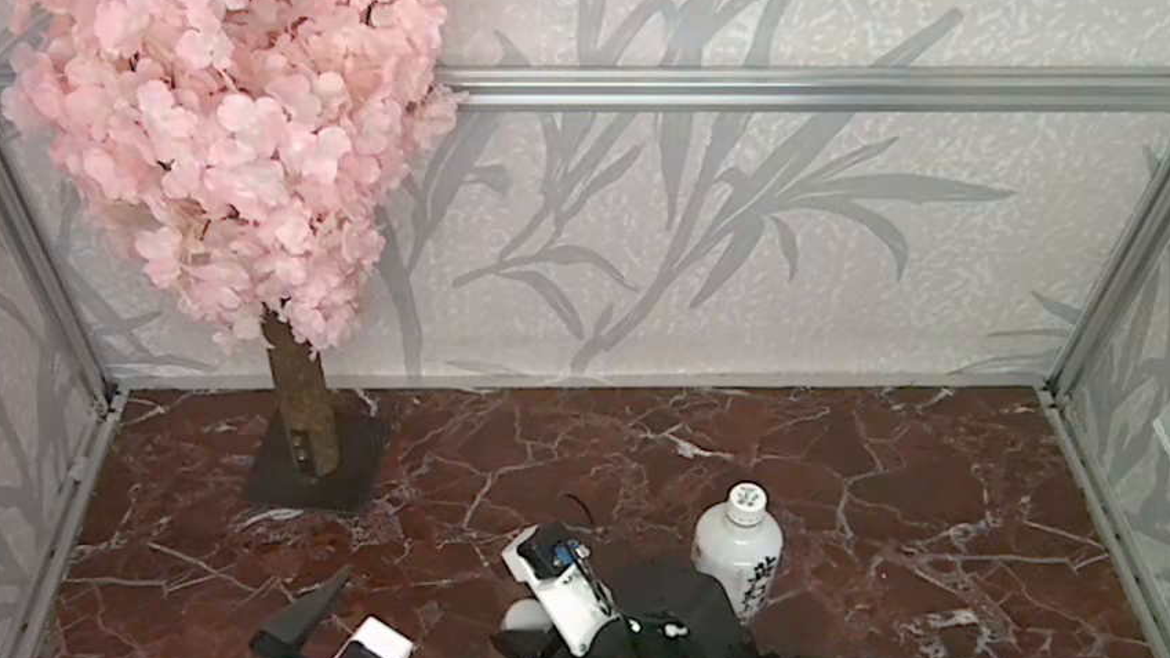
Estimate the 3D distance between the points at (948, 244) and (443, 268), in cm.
56.5
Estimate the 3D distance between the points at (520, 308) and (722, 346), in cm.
25.2
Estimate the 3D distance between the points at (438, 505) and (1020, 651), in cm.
61.5
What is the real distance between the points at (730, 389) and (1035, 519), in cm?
36.8
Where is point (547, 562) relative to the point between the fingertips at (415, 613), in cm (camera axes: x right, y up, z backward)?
8.8, 3.3, -0.9
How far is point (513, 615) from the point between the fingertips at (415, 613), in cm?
12.9
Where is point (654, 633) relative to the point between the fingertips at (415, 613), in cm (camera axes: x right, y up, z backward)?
15.4, -0.5, 5.6
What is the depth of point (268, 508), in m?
1.113
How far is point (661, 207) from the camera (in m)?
1.095
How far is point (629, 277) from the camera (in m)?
1.166
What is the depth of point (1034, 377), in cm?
127.1
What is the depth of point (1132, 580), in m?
1.095
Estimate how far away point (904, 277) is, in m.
1.167
